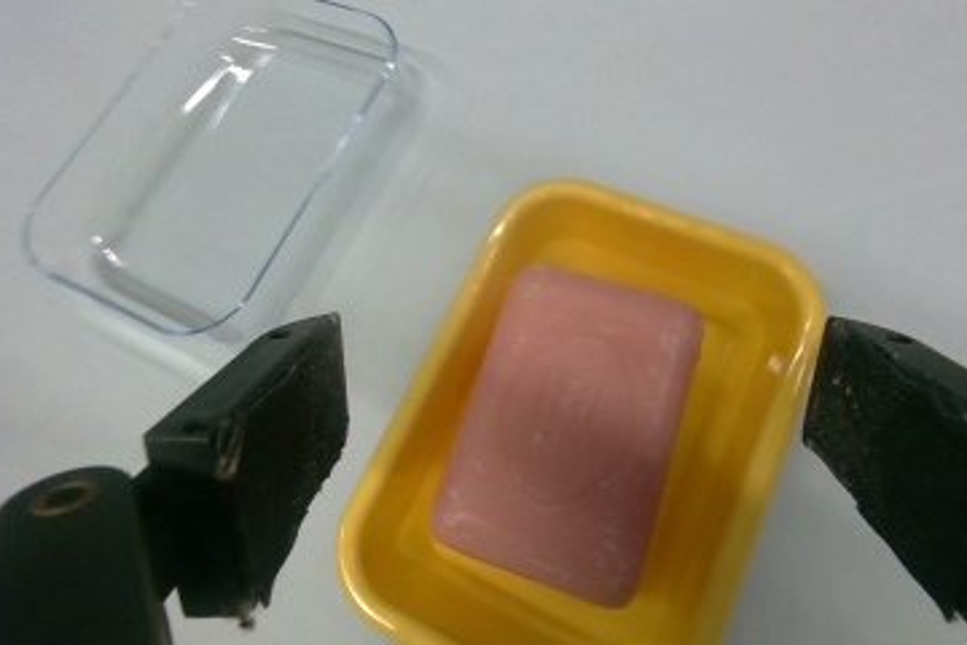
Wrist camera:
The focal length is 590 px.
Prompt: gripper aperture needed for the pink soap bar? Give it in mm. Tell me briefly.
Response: Just about 50 mm.

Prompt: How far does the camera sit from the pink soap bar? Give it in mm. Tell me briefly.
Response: 137 mm, roughly.

